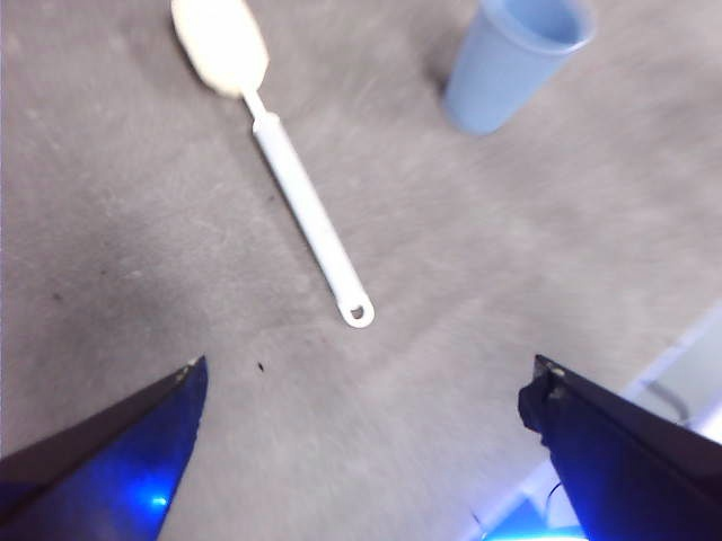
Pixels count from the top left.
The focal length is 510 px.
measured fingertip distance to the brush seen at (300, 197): 0.25 m
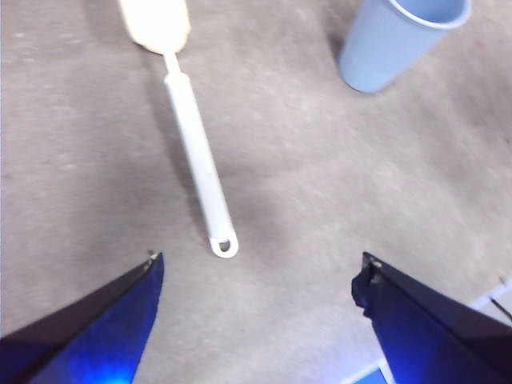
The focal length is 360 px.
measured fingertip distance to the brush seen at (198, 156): 0.19 m
